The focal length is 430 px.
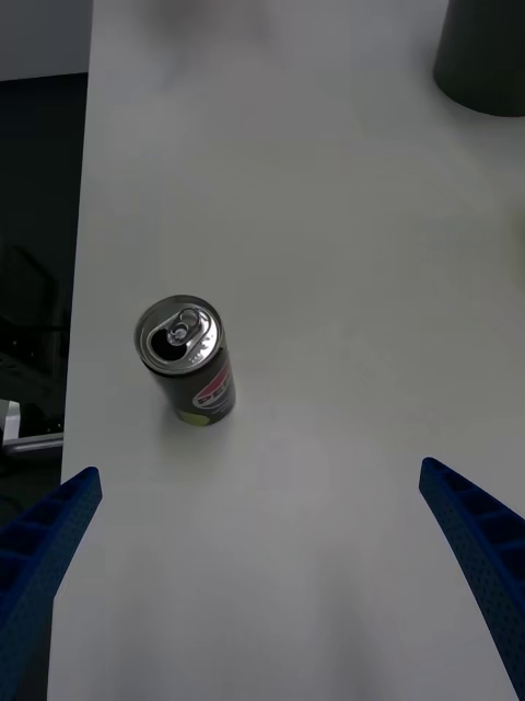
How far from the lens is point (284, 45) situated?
55.1 cm

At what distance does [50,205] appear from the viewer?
1414 millimetres

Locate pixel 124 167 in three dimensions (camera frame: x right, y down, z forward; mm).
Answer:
(-141, -197, 450)

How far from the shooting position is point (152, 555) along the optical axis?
28.2cm

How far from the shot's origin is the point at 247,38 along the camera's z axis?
1.837 feet

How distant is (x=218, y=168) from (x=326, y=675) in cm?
44.3

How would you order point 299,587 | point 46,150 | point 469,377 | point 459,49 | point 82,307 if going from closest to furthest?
point 299,587 → point 469,377 → point 82,307 → point 459,49 → point 46,150

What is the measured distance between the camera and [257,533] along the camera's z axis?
11.43 inches

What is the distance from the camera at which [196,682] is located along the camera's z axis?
0.252 metres

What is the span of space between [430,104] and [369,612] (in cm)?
51.9

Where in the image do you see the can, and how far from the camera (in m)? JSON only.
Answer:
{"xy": [188, 362], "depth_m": 0.240}

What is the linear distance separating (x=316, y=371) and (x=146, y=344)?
150mm

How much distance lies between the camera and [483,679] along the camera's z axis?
25.3cm

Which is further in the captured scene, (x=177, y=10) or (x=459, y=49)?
(x=177, y=10)

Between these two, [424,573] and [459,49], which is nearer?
[424,573]

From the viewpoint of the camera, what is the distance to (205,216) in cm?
42.0

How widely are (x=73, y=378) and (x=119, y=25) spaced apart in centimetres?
51.9

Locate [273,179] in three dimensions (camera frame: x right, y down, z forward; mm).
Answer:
(17, -181, 444)
